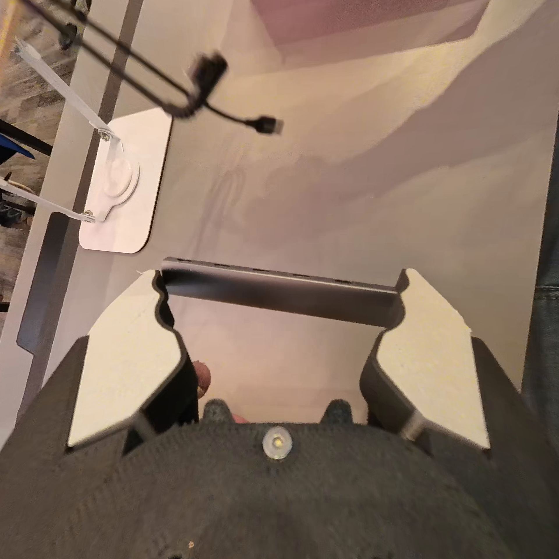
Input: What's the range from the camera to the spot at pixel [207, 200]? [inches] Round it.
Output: 12in.
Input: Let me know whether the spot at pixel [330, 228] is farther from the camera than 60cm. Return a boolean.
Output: False
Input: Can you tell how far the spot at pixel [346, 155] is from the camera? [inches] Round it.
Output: 9in.
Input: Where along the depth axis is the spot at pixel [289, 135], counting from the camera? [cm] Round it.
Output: 26cm.
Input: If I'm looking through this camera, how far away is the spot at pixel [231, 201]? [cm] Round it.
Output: 28cm.
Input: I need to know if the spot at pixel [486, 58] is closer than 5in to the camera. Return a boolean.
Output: False
